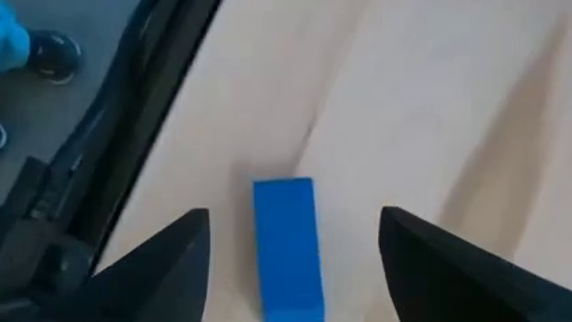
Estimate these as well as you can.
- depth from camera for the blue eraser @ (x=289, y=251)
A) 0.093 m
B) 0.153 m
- B)
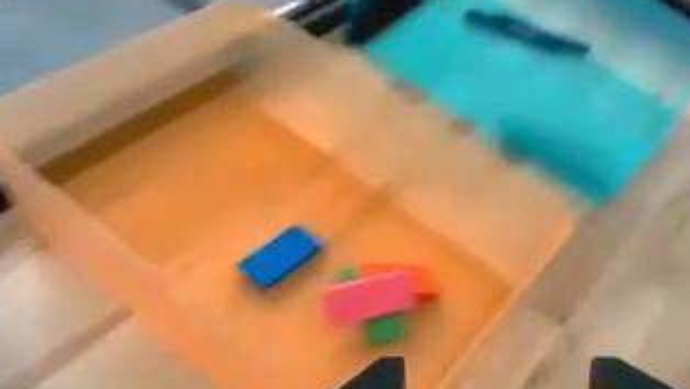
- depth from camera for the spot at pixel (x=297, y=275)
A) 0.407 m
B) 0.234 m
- A)
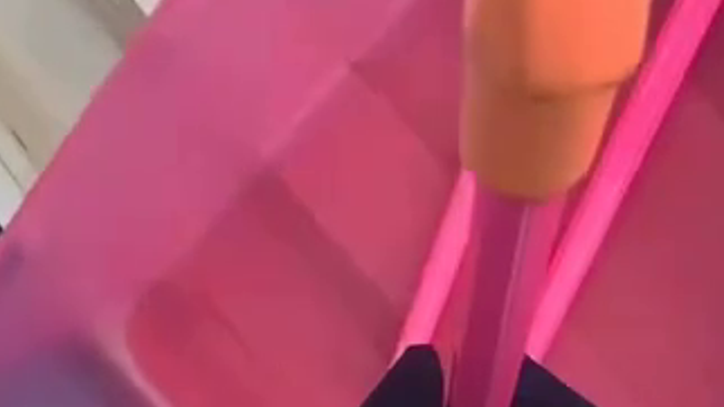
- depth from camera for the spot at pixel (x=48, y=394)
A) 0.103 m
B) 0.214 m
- B)
